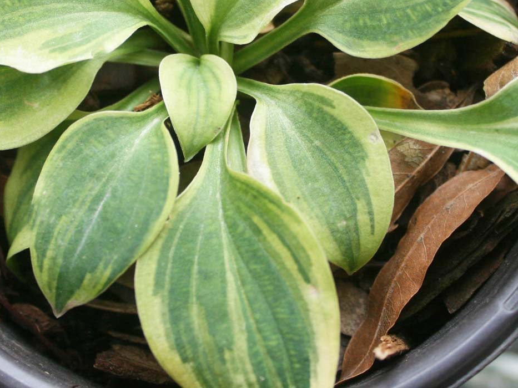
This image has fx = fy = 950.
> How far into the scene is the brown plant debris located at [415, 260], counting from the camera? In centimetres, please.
22.4cm
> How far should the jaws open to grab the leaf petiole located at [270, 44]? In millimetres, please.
6mm
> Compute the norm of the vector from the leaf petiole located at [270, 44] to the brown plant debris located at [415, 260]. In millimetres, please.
65mm
